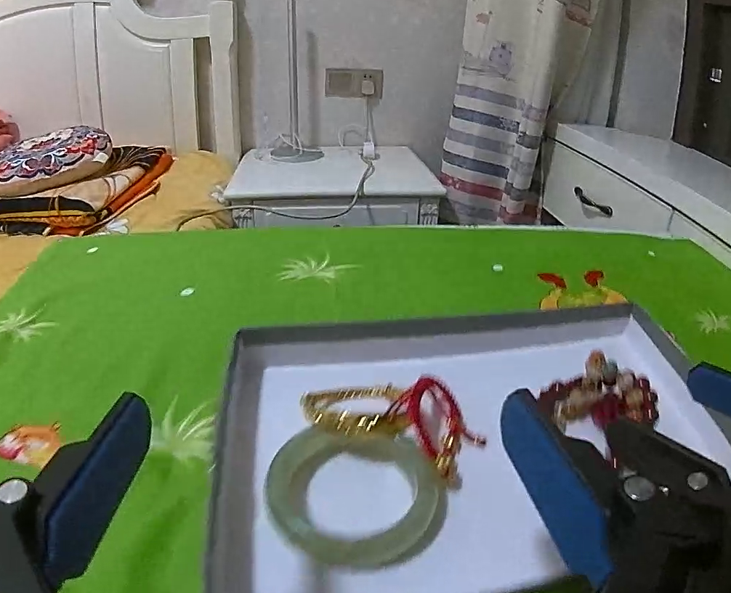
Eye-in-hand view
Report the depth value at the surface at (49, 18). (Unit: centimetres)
93.5 cm
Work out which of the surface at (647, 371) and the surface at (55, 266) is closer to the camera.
the surface at (647, 371)
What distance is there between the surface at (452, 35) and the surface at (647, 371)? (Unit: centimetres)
125.9 cm
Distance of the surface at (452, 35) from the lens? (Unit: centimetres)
120.2 cm
